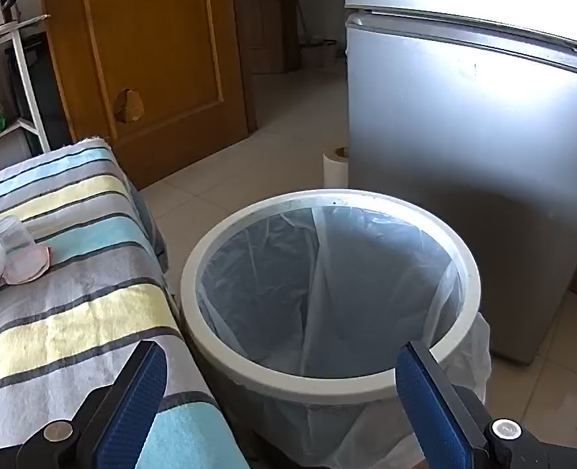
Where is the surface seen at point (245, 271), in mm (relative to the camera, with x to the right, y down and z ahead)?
(-42, 36, 399)

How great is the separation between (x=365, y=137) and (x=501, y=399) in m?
0.559

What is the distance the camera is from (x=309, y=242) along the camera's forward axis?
16.55 inches

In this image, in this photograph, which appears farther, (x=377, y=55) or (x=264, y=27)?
(x=264, y=27)

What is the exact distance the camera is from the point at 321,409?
22.5cm

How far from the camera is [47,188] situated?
394 mm

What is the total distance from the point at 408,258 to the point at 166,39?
50.90 inches

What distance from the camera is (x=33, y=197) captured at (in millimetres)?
382

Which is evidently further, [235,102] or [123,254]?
[235,102]

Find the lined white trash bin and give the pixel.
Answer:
(334, 371)

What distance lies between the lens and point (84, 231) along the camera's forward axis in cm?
31.4

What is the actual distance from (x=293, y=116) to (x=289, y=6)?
123.2cm

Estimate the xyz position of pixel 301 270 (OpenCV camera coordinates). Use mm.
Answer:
(13, 38, 434)

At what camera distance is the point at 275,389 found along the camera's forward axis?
0.746ft

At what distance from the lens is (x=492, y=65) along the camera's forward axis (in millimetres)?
484

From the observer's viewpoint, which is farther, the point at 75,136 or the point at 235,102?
the point at 235,102

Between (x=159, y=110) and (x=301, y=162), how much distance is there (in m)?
0.572

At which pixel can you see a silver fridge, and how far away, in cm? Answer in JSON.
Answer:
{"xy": [480, 67], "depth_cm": 50.0}

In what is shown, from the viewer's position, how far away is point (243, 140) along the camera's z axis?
5.777 ft
